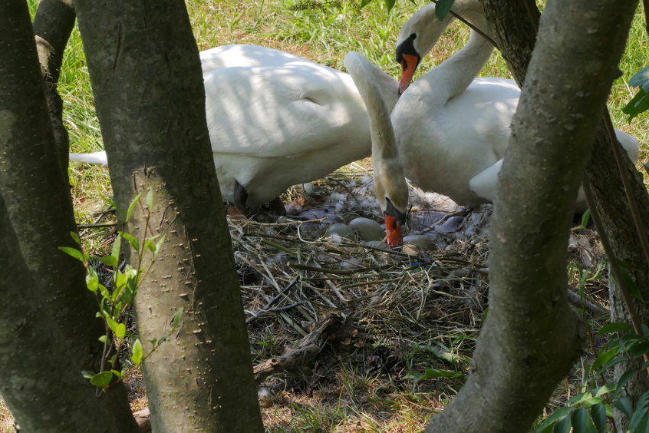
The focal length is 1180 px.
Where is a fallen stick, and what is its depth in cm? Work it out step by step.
Location: (273, 363)
Endpoints: (140, 428), (342, 319)
Span in pixels = √((342 − 140)² + (428 − 319)²) = 230 px
True span ≈ 62.8 cm
Distance from the camera = focal length × true span / span in pixels = 1180 × 62.8 / 230 = 322.2 cm
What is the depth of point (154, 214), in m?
2.11
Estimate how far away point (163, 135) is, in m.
2.09
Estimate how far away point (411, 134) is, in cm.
422.8
